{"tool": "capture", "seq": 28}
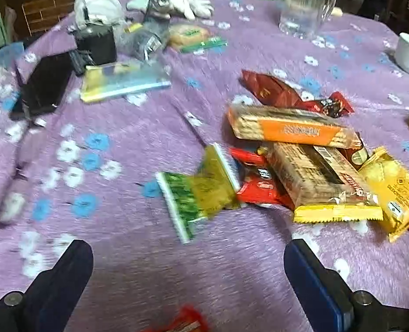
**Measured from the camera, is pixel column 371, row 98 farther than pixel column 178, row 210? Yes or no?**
yes

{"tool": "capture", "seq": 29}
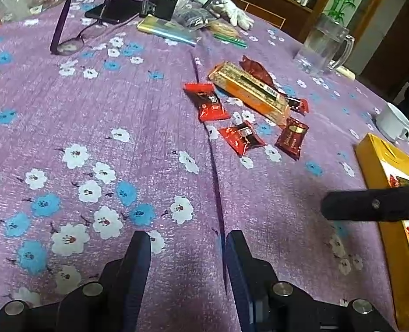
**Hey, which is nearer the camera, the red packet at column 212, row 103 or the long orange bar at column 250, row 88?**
red packet

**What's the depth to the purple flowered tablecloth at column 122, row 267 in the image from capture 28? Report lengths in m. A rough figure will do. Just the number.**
0.17

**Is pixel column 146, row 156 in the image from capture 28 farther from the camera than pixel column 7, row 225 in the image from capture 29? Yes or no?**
yes

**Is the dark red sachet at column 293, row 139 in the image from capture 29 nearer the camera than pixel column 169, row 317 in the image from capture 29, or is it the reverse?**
pixel column 169, row 317 in the image from capture 29

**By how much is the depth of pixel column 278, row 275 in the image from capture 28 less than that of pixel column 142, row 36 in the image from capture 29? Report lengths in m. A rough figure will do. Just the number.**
0.22

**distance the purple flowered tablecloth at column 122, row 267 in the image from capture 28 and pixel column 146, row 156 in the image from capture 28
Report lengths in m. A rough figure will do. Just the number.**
0.10

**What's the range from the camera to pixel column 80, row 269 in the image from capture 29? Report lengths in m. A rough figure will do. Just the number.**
0.14

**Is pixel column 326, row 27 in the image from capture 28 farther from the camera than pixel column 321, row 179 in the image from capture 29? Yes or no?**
yes

